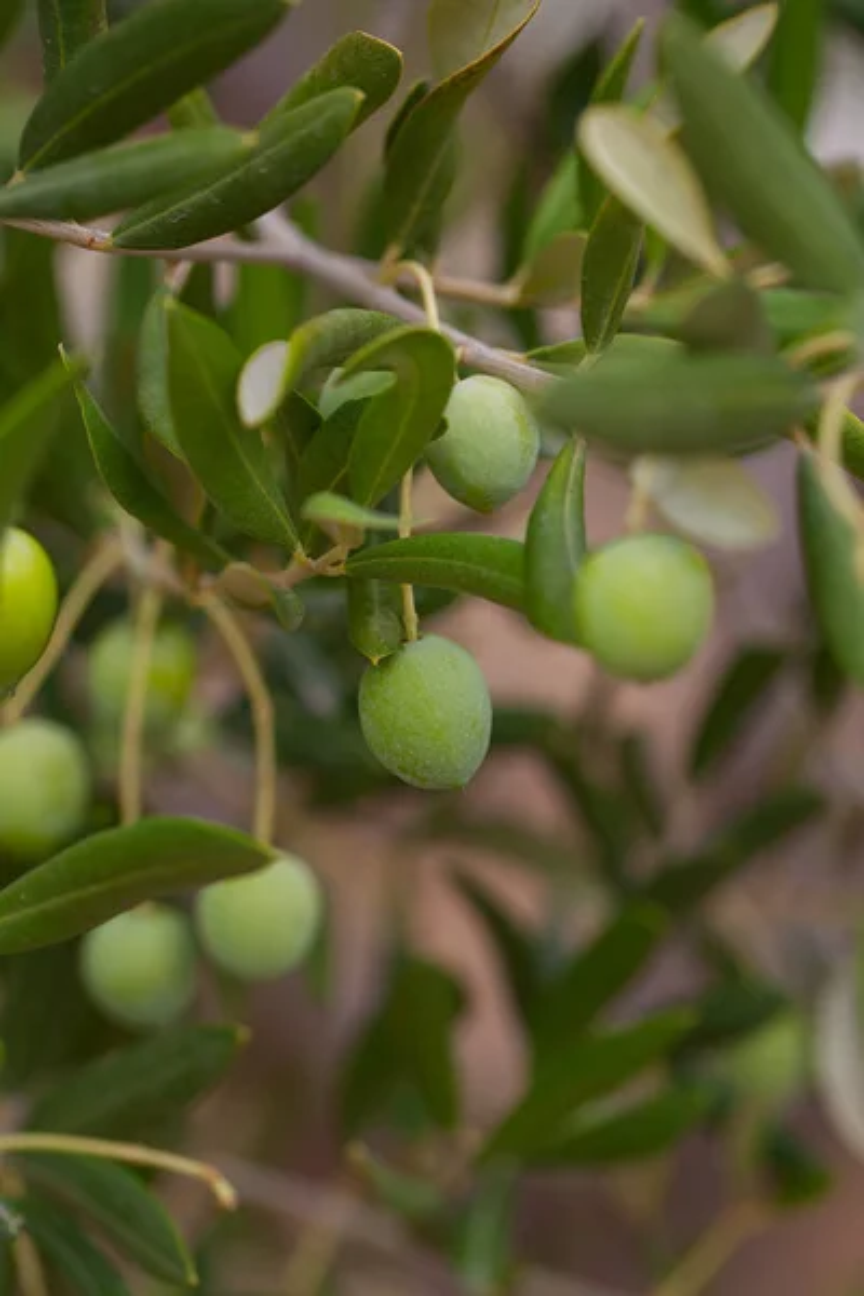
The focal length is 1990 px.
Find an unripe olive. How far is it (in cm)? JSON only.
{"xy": [428, 713], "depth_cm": 26.7}
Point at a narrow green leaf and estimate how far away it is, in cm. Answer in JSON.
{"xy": [681, 400], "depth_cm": 22.5}
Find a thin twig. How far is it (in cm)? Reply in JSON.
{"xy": [258, 716], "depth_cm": 34.4}
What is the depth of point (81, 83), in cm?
26.6
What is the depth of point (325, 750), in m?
0.45
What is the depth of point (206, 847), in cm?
26.5
